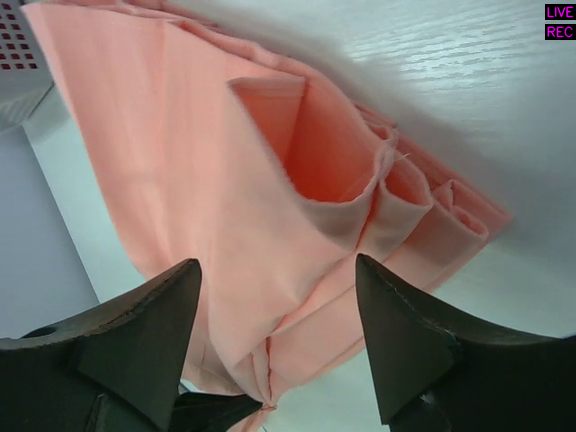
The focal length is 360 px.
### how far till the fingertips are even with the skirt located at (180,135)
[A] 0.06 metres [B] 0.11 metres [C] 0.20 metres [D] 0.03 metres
B

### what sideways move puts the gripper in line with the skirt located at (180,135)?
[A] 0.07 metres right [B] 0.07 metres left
B

